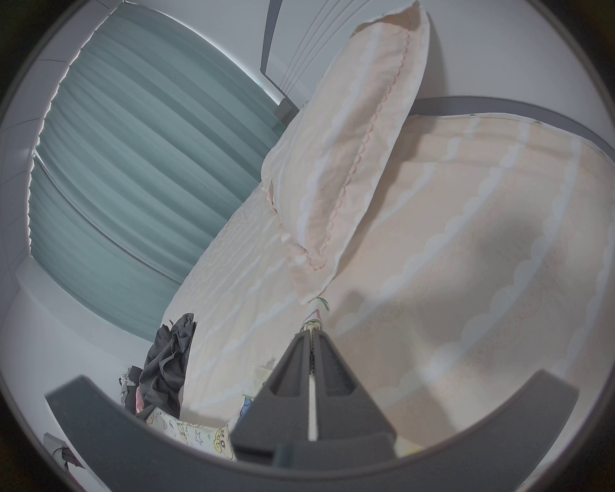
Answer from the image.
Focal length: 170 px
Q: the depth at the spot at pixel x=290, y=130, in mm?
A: Depth: 537 mm.
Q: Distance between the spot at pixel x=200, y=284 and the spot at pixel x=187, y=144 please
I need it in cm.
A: Best guess: 100.6 cm.
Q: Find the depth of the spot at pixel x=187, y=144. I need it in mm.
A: The depth is 903 mm.
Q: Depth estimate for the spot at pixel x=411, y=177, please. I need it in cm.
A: 19.2 cm from the camera.
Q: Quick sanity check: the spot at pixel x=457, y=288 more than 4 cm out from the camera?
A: Yes
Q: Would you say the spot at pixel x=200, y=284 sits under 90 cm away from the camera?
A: Yes
